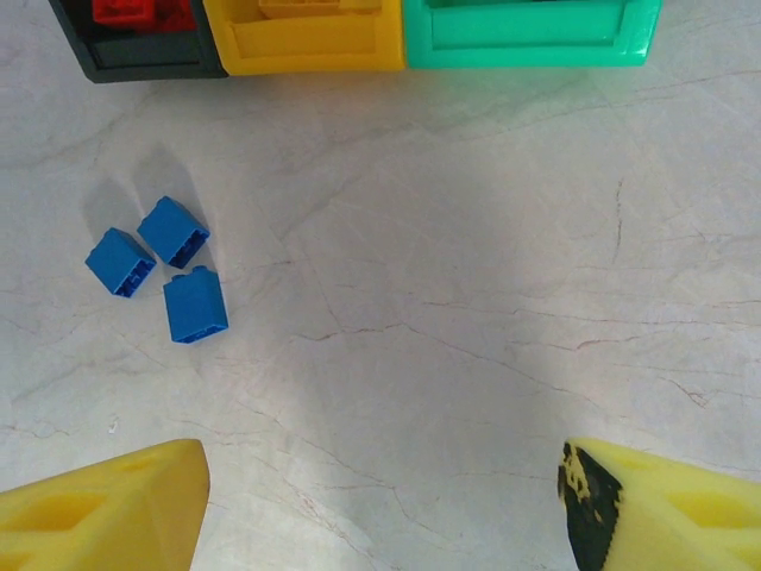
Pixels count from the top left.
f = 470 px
> Would cropping away the right half of this picture keep the blue brick near x=117, y=261 in view?
yes
> Within the frame, could more equal-width items be lined up side by side to the left of the blue brick near x=117, y=261 than to its right?
no
